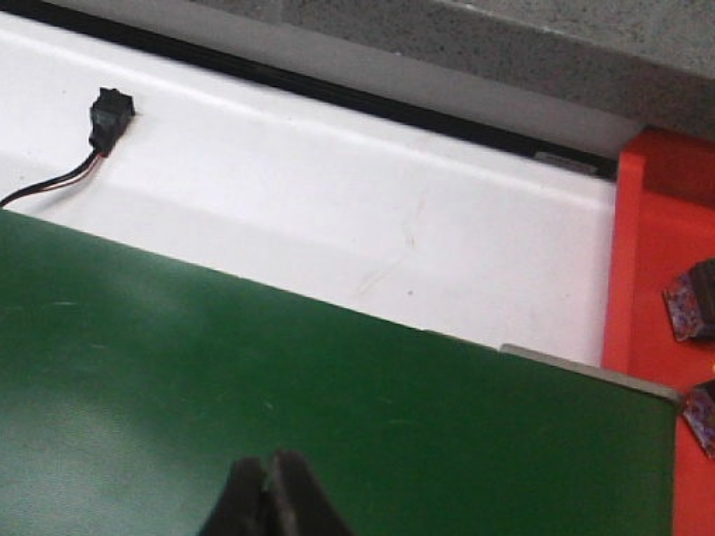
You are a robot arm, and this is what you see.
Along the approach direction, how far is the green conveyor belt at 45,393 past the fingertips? 15.1 centimetres
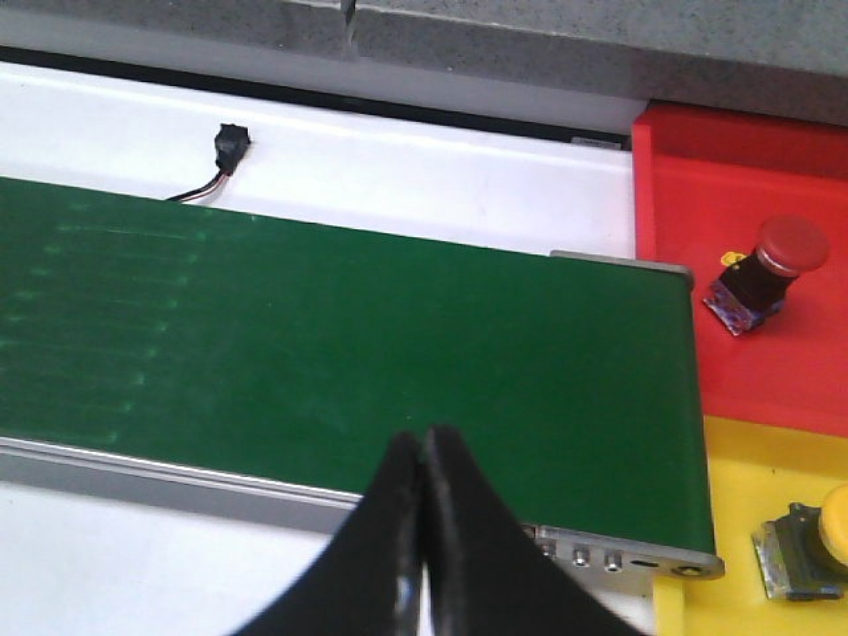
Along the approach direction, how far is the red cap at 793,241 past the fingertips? 24.7 centimetres
